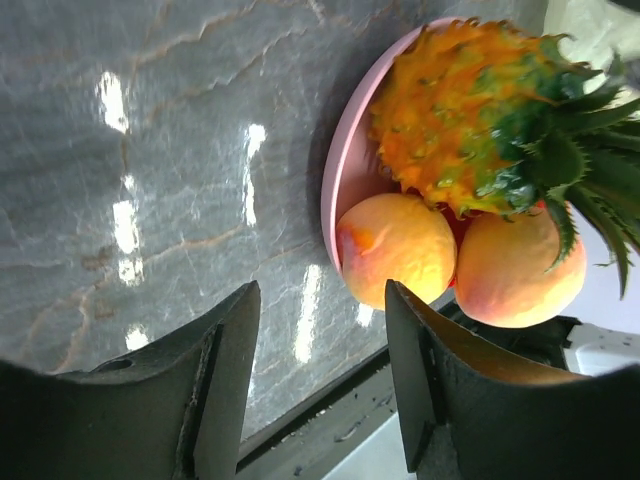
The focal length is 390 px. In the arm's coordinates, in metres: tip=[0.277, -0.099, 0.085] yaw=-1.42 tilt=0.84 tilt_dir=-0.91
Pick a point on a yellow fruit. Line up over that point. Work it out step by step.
Yellow fruit: pixel (390, 237)
Going straight down, the gripper lands at: (212, 222)
Error right in the picture ≈ 0.078 m
Error up in the picture ≈ -0.017 m
Picture right, in the arm's axes = (cos(yaw), sin(yaw)) = (cos(-1.42), sin(-1.42)) = (0.150, -0.989)
Picture up, in the arm's axes = (-sin(yaw), cos(yaw)) = (0.989, 0.150)
Move = error right * picture right + error up * picture up = 0.078 * (0.150, -0.989) + (-0.017) * (0.989, 0.150) = (-0.005, -0.080) m
Target = tip + move = (0.277, -0.099) + (-0.005, -0.080) = (0.272, -0.179) m
Distance to move = sqrt((-0.005)^2 + (-0.080)^2) = 0.080 m
Lined up before moving (within 0.02 m)? 0.080 >= 0.02, so no
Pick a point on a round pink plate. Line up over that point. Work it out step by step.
Round pink plate: pixel (352, 180)
Going straight down, the gripper lands at: (212, 222)
Error right in the picture ≈ 0.098 m
Error up in the picture ≈ -0.002 m
Picture right, in the arm's axes = (cos(yaw), sin(yaw)) = (cos(-1.42), sin(-1.42)) = (0.150, -0.989)
Picture up, in the arm's axes = (-sin(yaw), cos(yaw)) = (0.989, 0.150)
Move = error right * picture right + error up * picture up = 0.098 * (0.150, -0.989) + (-0.002) * (0.989, 0.150) = (0.013, -0.097) m
Target = tip + move = (0.277, -0.099) + (0.013, -0.097) = (0.290, -0.196) m
Distance to move = sqrt(0.013^2 + (-0.097)^2) = 0.098 m
Lined up before moving (within 0.02 m)? 0.098 >= 0.02, so no
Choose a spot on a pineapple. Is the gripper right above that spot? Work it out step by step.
Pineapple: pixel (487, 125)
Going straight down, the gripper lands at: (212, 222)
Error right in the picture ≈ 0.090 m
Error up in the picture ≈ 0.049 m
Picture right, in the arm's axes = (cos(yaw), sin(yaw)) = (cos(-1.42), sin(-1.42)) = (0.150, -0.989)
Picture up, in the arm's axes = (-sin(yaw), cos(yaw)) = (0.989, 0.150)
Move = error right * picture right + error up * picture up = 0.090 * (0.150, -0.989) + 0.049 * (0.989, 0.150) = (0.062, -0.082) m
Target = tip + move = (0.277, -0.099) + (0.062, -0.082) = (0.339, -0.181) m
Distance to move = sqrt(0.062^2 + (-0.082)^2) = 0.103 m
Lined up (within 0.02 m)? 0.103 >= 0.02, so no
